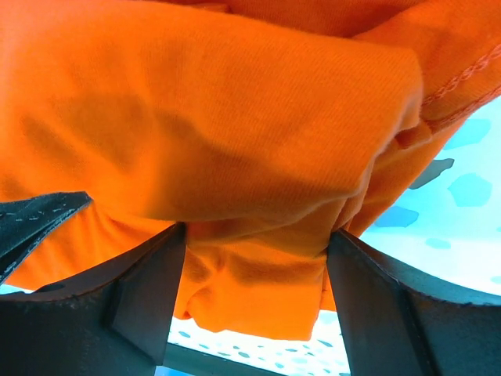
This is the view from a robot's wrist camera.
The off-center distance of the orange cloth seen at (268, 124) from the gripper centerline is 0.005 m right.
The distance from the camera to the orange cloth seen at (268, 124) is 0.085 m.
